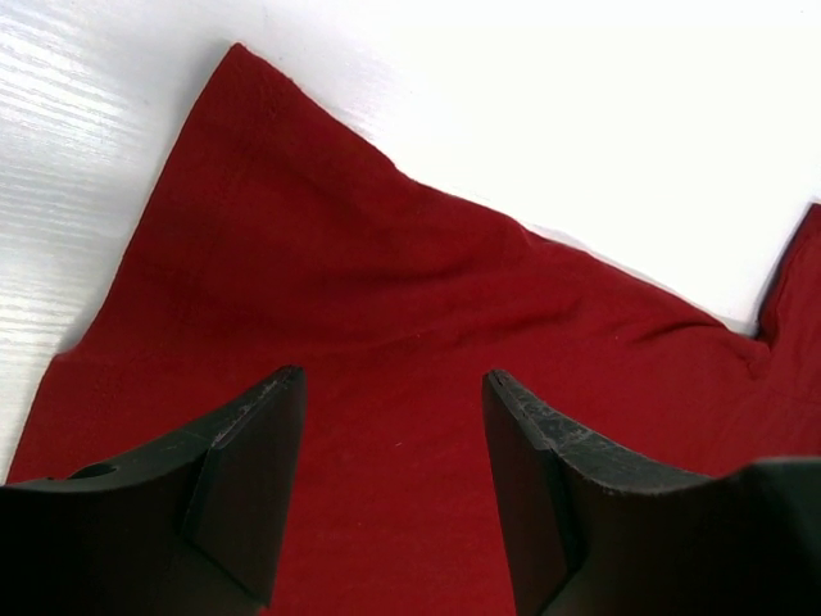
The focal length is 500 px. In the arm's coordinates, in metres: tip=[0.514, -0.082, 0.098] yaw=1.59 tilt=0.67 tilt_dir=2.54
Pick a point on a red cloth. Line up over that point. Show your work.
Red cloth: at (284, 247)
Spot straight below the gripper: (326, 298)
Error right in the picture ≈ -0.016 m
Error up in the picture ≈ 0.024 m
Picture right, in the arm's axes = (cos(yaw), sin(yaw)) = (cos(1.59), sin(1.59)) = (-0.019, 1.000)
Picture up, in the arm's axes = (-sin(yaw), cos(yaw)) = (-1.000, -0.019)
Move = error right × picture right + error up × picture up = -0.016 × (-0.019, 1.000) + 0.024 × (-1.000, -0.019) = (-0.024, -0.016) m
Target = tip + move = (0.514, -0.082) + (-0.024, -0.016) = (0.490, -0.098) m
Length of the move = √((-0.024)² + (-0.016)²) = 0.029 m
Lined up before the move (within 0.02 m)? 0.029 ≥ 0.02, so no
